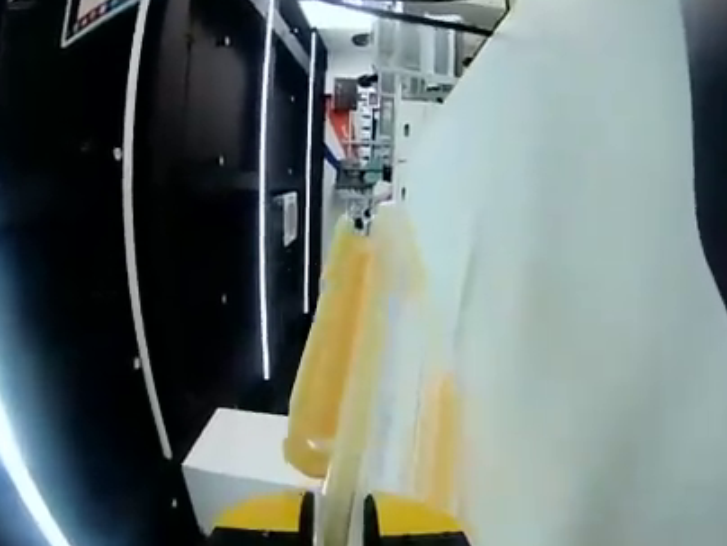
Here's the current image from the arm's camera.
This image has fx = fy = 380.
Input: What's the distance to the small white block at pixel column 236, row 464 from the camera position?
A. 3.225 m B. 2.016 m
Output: A.
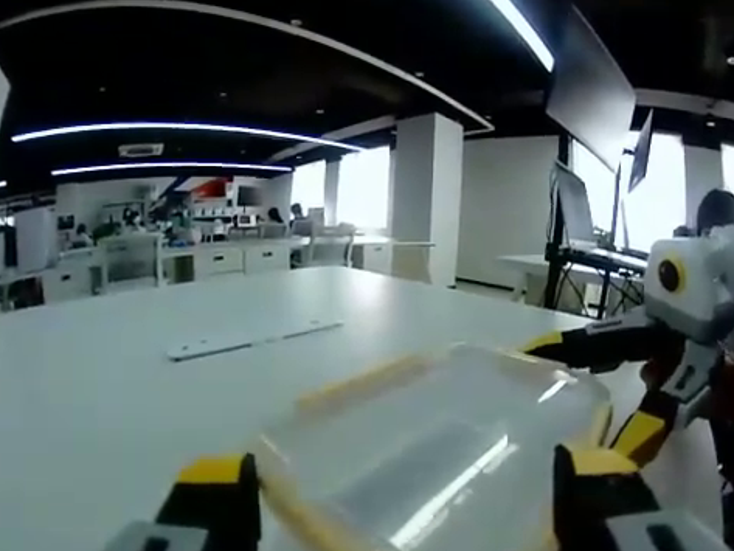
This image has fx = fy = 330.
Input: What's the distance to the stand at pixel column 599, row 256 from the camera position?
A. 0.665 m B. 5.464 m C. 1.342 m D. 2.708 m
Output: A.
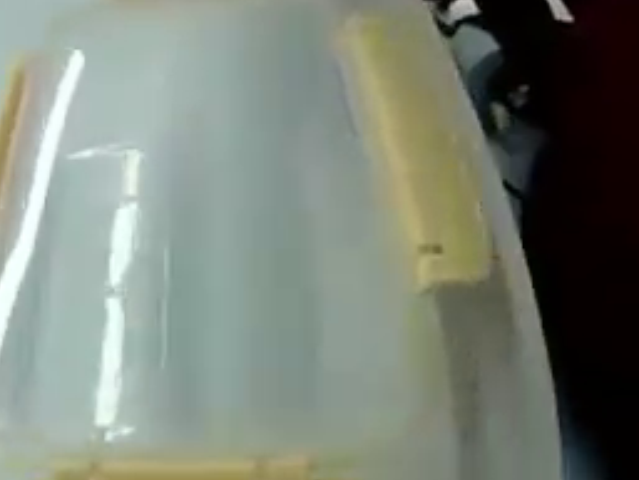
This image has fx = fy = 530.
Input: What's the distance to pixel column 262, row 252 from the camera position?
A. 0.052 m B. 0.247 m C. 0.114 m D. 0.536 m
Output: B.
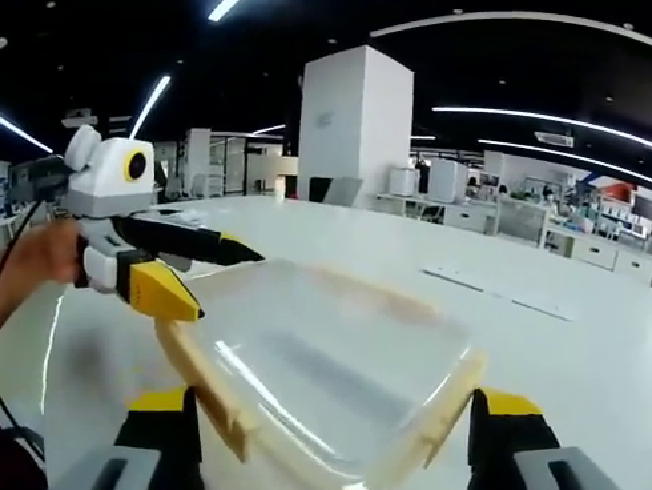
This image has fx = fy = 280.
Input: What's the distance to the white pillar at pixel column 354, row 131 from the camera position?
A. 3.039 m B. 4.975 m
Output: A.
